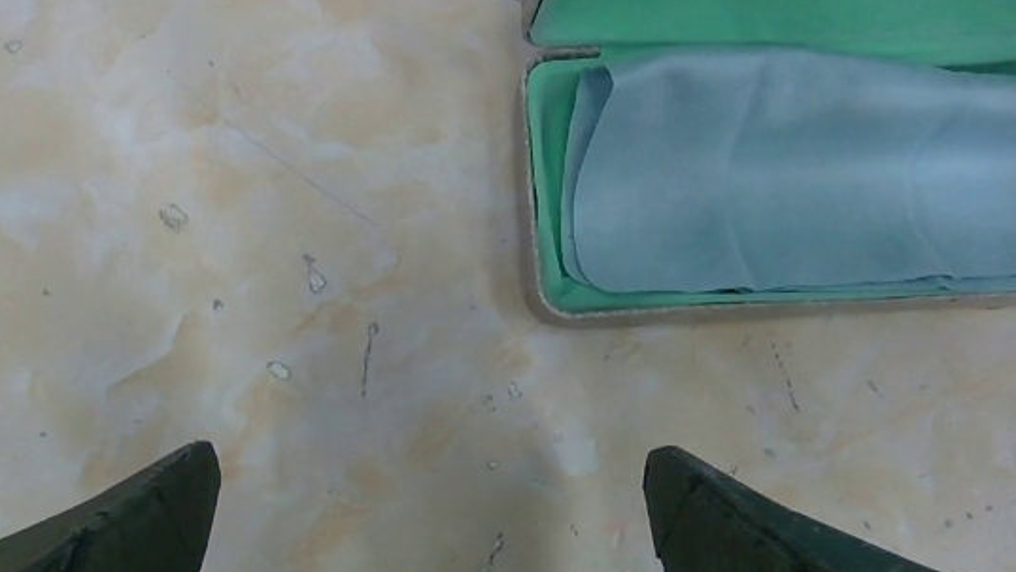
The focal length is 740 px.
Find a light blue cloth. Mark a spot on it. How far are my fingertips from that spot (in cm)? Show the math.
Where the fingertips would meet: at (431, 466), depth ≈ 14.9 cm
Light blue cloth: at (760, 167), depth ≈ 18.3 cm
Ahead = object depth - fingertip depth = 18.3 - 14.9 = 3.4 cm
Right of the fingertips ≈ 8.2 cm
Down from the fingertips ≈ -7.0 cm
Distance = √(ahead² + right² + down²) = √(3.4² + 8.2² + (-7.0)²) = 11.3 cm
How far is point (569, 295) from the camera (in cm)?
17.4
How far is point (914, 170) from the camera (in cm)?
18.5
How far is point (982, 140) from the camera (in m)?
0.182
